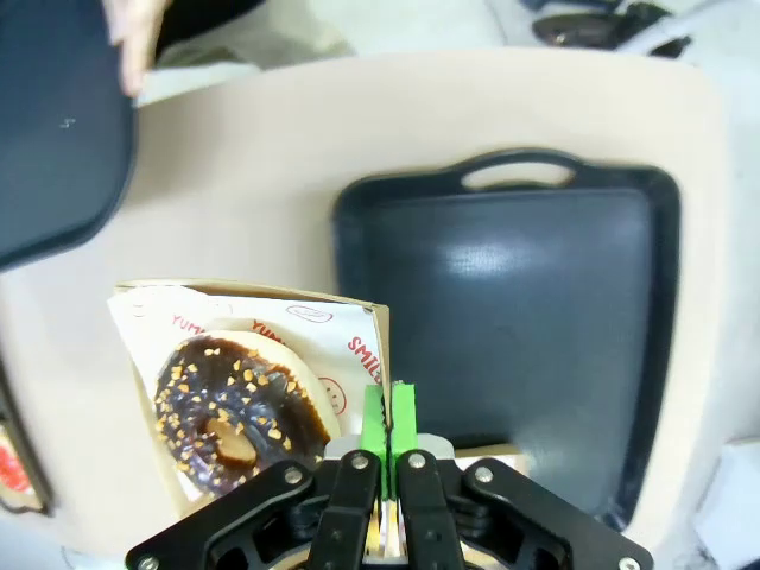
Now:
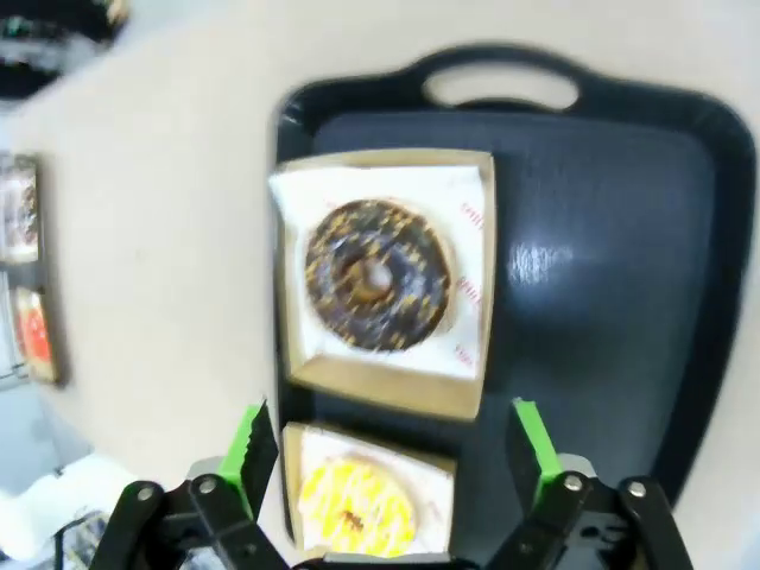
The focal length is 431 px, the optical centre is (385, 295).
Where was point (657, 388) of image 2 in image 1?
[635, 352]
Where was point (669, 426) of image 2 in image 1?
[646, 373]
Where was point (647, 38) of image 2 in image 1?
[609, 122]
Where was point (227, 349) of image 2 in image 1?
hidden
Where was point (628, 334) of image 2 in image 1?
[614, 324]
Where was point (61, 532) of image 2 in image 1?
out of view
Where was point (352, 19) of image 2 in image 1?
[375, 113]
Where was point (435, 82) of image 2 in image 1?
[469, 177]
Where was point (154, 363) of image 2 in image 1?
hidden
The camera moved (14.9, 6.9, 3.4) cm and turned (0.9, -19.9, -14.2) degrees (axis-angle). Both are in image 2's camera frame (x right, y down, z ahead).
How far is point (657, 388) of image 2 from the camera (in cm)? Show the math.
Match in image 1: (635, 352)
Lens distortion: too large to triangulate
Depth ≈ 21.3 cm
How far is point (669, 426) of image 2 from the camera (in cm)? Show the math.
Match in image 1: (646, 373)
Lens distortion: too large to triangulate
Depth ≈ 21.1 cm
